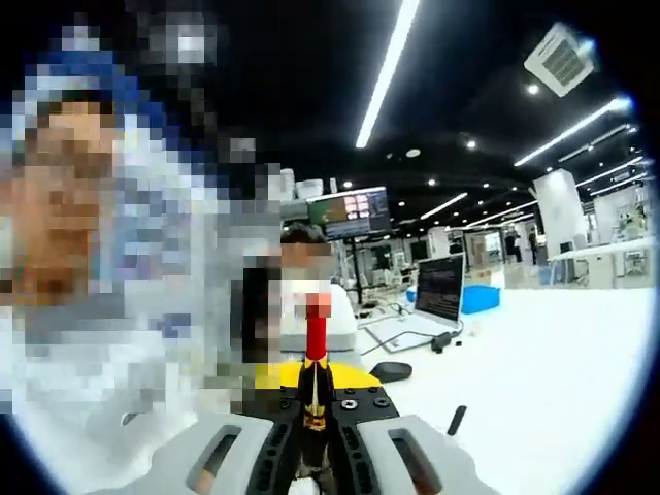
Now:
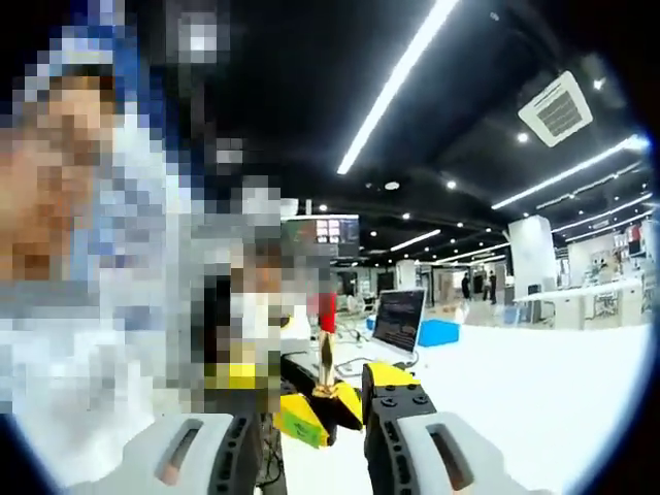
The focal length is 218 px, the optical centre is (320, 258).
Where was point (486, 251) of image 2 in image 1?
[515, 210]
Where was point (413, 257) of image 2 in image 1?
[443, 223]
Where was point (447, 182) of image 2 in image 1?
[466, 143]
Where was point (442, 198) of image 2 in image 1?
[465, 160]
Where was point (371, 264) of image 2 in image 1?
[403, 235]
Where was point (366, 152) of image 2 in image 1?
[381, 123]
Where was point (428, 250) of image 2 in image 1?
[457, 214]
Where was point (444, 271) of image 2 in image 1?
[476, 235]
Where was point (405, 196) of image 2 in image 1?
[428, 162]
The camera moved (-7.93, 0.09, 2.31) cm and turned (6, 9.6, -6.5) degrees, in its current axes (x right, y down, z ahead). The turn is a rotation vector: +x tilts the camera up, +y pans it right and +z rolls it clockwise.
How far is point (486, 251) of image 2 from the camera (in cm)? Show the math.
Match in image 1: (515, 210)
Lens distortion: too large to triangulate
Depth by eye ≈ 537.6 cm
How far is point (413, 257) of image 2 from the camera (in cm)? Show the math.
Match in image 1: (443, 223)
Lens distortion: too large to triangulate
Depth by eye ≈ 561.1 cm
